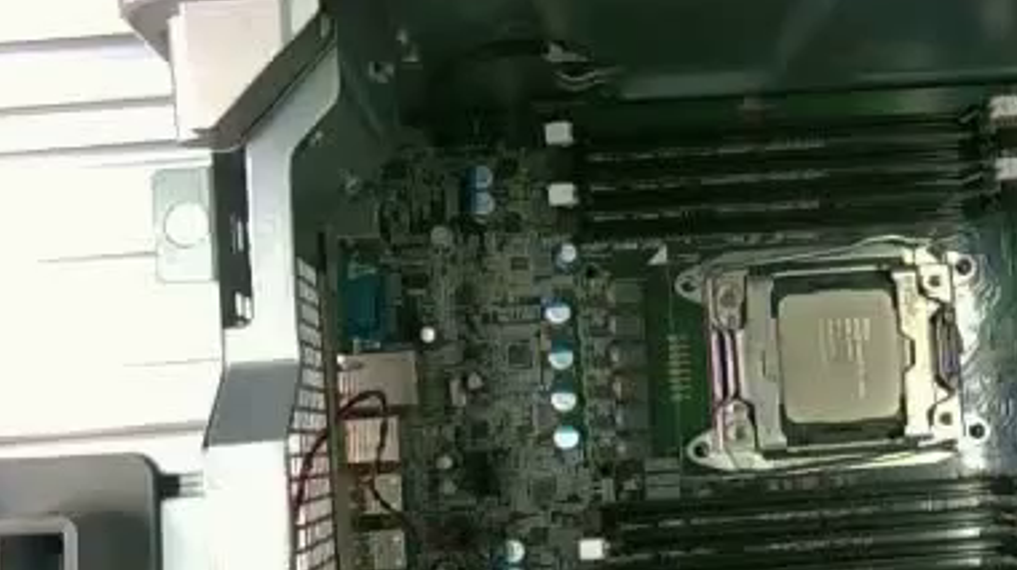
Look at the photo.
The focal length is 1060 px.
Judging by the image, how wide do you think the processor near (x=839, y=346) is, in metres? approx. 0.041 metres
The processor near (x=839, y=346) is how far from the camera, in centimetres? approx. 35.3 centimetres
